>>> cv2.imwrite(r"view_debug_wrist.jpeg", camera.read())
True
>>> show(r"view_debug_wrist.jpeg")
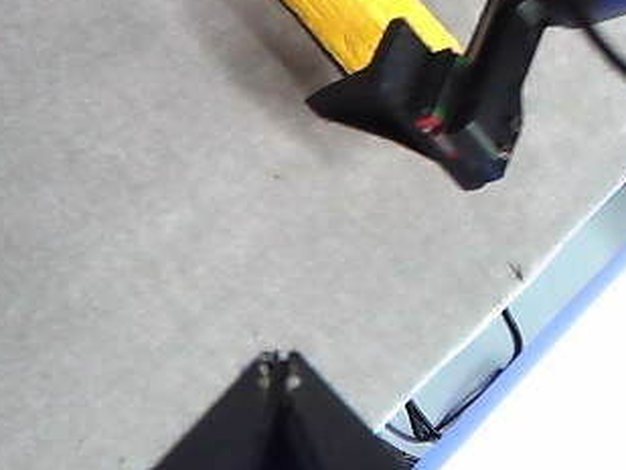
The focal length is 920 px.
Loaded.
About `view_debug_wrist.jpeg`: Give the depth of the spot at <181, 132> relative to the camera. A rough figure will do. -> 36 centimetres
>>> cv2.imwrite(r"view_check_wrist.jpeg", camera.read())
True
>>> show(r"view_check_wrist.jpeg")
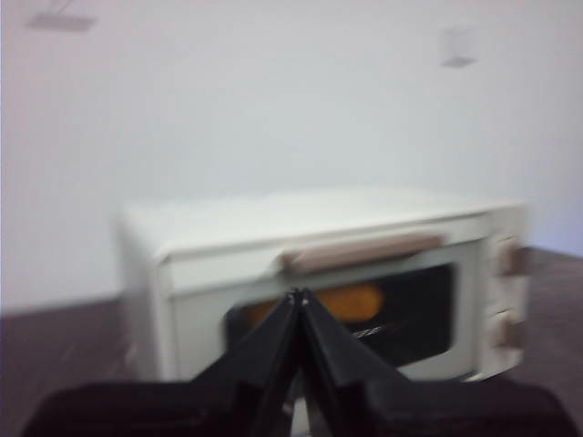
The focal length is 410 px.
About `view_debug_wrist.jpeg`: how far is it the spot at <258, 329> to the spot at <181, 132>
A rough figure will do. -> 8 centimetres
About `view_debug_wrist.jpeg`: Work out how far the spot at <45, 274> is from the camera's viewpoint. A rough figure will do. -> 32 centimetres
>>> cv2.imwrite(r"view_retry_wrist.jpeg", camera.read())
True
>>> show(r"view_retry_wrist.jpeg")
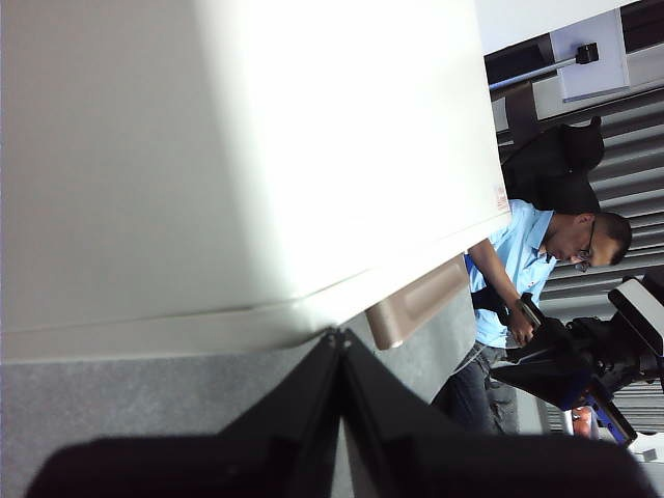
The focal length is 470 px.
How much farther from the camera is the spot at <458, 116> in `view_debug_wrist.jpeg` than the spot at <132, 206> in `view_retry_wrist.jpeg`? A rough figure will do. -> 19 centimetres
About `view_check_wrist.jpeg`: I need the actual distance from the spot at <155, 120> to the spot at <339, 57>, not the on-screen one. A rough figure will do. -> 37 centimetres
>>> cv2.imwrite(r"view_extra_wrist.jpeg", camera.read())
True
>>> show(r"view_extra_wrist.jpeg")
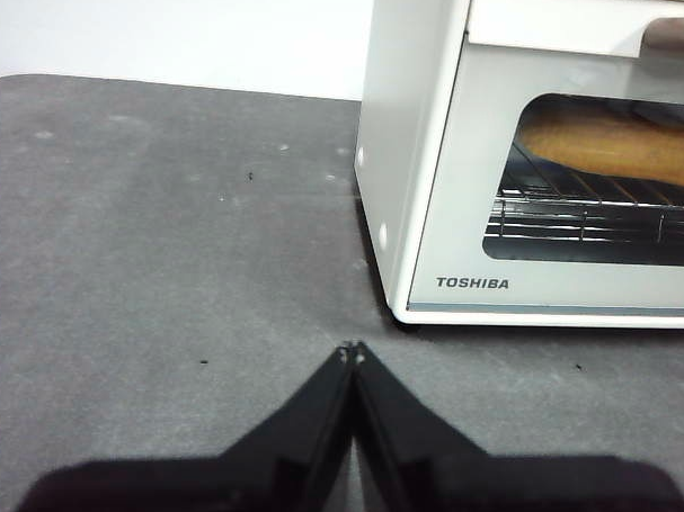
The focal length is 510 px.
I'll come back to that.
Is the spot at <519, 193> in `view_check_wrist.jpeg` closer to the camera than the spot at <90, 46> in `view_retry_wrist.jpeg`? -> no
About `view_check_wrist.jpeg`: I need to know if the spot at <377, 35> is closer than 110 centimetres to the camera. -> yes
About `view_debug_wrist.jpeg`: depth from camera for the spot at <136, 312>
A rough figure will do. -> 33 centimetres
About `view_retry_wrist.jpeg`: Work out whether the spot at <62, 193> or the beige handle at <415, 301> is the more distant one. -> the beige handle at <415, 301>
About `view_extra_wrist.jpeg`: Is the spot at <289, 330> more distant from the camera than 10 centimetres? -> yes
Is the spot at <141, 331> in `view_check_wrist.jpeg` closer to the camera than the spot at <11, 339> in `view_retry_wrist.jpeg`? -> no
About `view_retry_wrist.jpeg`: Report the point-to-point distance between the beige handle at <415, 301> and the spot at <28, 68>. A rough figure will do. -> 17 centimetres
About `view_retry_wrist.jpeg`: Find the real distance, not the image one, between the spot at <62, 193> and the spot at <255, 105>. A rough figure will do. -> 7 centimetres
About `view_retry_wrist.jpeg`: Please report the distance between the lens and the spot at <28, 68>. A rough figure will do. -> 14 centimetres
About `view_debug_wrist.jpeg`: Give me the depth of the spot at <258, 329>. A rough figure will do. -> 35 centimetres
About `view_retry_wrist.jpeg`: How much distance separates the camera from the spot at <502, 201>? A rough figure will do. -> 33 centimetres
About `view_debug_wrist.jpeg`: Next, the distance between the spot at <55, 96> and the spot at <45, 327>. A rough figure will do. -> 9 centimetres
